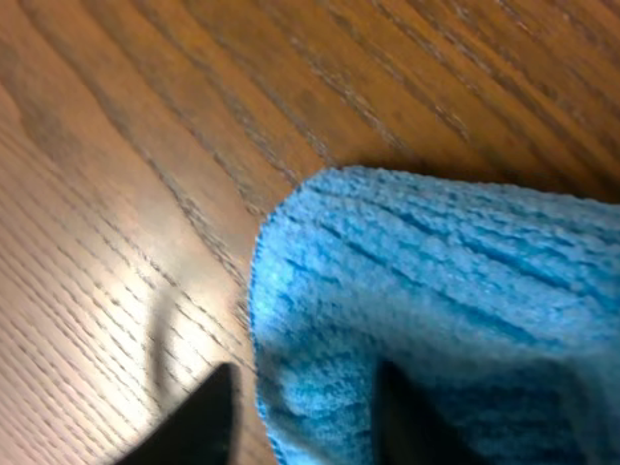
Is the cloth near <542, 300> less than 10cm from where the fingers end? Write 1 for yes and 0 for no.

1

